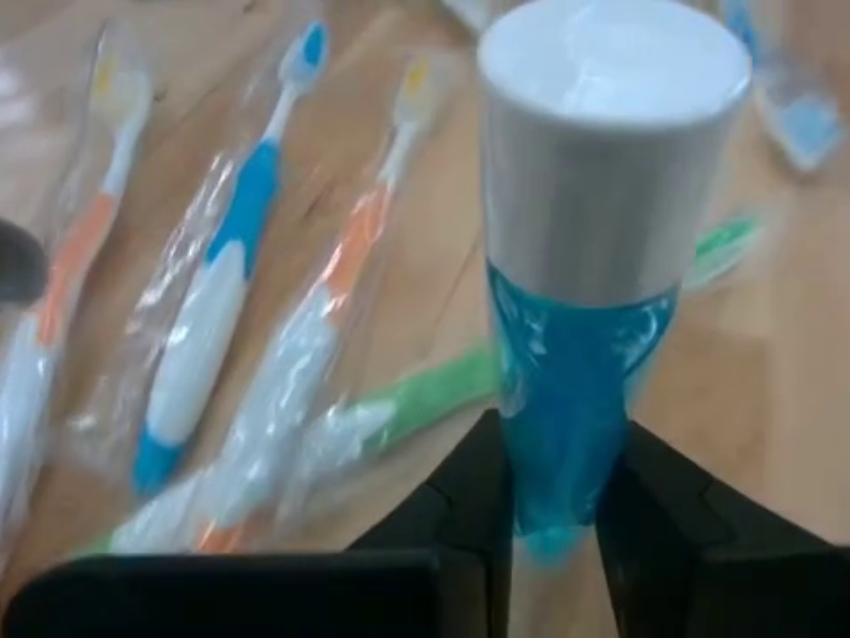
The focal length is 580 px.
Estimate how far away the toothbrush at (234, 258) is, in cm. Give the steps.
Physical span: about 1.3 cm
Opposite edges: (207, 249), (254, 266)
Apparent span = sqrt((254 - 207)^2 + (266 - 249)^2) = 50 px
Depth = focal length * physical span / apparent span = 580 * 1.3 / 50 = 15.1 cm
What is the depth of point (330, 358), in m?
0.145
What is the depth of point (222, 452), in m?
0.128
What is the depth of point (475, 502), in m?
0.068
